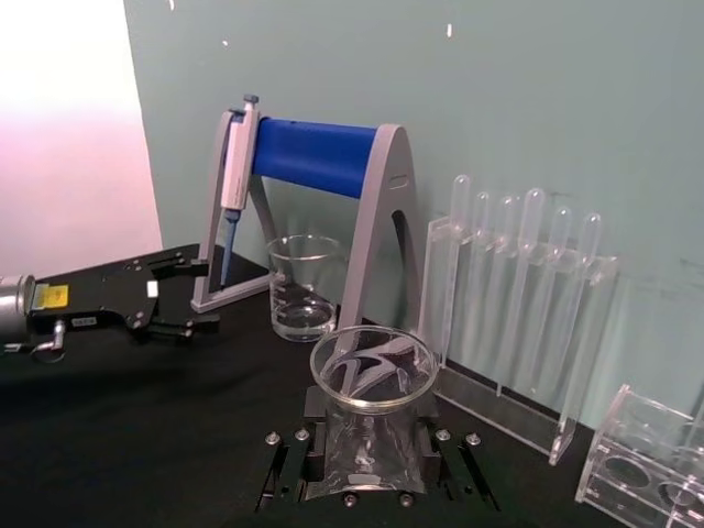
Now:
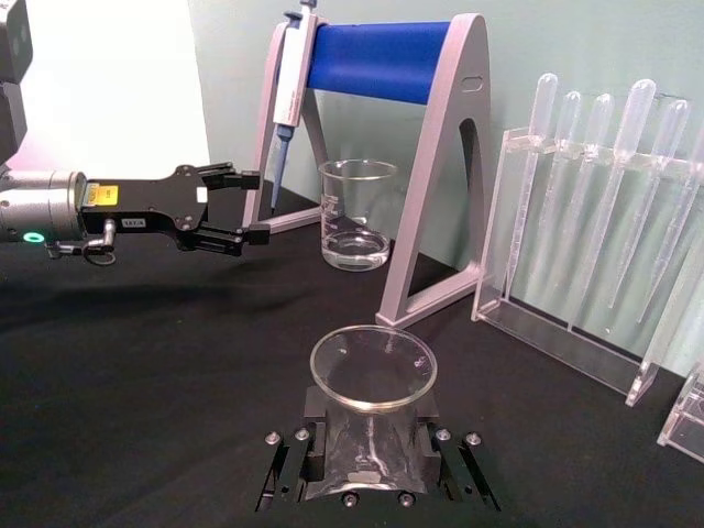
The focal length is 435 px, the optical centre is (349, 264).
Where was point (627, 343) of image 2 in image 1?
[550, 402]
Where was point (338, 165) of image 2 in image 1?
[284, 241]
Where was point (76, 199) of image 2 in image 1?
[25, 303]
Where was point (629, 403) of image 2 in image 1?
[552, 462]
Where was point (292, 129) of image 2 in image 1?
[239, 211]
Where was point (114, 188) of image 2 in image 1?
[64, 288]
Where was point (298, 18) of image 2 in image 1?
[242, 113]
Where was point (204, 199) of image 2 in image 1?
[154, 293]
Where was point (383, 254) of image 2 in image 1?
[331, 323]
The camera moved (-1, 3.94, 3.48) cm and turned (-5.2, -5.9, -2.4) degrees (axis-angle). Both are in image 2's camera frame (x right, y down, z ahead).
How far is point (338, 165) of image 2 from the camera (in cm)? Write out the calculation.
Same point in image 1: (284, 241)
Lens distortion: small
Without the rotation = (284, 241) rotated by (5.2, 5.9, 2.4) degrees = (331, 200)
Shift in y = 200 - 165 = 35 px
Pixels from centre = 200 - 264 = -64 px
Depth = (focal length × move down - pixels from centre × move ahead) / shift = (435 × 3.94 - (-64) × 3.48) / 35 = (1713.9 - (-222.72)) / 35 = 1936.62 / 35 = 55.3 cm
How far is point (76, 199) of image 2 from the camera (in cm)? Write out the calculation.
Same point in image 1: (25, 303)
Lens distortion: small
Without the rotation = (25, 303) rotated by (5.2, 5.9, 2.4) degrees = (90, 250)
Shift in y = 250 - 199 = 51 px
Pixels from centre = 250 - 264 = -14 px
Depth = (focal length × move down - pixels from centre × move ahead) / shift = (435 × 3.94 - (-14) × 3.48) / 51 = (1713.9 - (-48.72)) / 51 = 1762.62 / 51 = 34.6 cm
